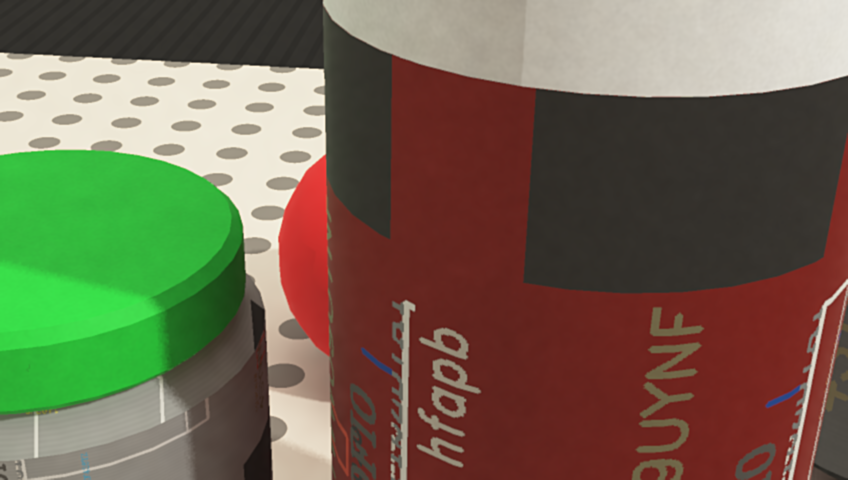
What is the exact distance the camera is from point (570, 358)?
0.553 ft

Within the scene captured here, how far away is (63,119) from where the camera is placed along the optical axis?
1.815 feet

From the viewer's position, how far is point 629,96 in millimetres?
150

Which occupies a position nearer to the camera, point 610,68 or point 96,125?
point 610,68

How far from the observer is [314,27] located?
2.916 meters

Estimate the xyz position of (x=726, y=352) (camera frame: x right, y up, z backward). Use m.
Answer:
(0.043, -0.016, -0.170)

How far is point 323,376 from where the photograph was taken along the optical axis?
0.371 meters

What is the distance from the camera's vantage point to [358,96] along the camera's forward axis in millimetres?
172

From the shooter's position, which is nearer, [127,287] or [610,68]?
[610,68]

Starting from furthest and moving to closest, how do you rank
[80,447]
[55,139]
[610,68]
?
1. [55,139]
2. [80,447]
3. [610,68]

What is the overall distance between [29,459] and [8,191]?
6.1 centimetres

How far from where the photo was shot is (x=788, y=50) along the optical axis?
5.96 inches

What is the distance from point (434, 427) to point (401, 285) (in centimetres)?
2.3

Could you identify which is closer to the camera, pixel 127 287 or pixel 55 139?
pixel 127 287

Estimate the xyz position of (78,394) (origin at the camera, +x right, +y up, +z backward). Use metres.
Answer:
(-0.054, -0.024, -0.190)

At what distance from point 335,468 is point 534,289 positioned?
2.75 inches

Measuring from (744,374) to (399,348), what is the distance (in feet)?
0.166

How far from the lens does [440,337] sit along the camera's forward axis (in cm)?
17.6

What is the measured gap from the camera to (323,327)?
0.341 m

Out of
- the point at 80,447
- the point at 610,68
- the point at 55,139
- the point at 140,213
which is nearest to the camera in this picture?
the point at 610,68

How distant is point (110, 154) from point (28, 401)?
0.070 metres

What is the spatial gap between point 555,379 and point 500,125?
38 millimetres

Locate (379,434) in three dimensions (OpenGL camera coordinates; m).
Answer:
(-0.007, -0.031, -0.193)
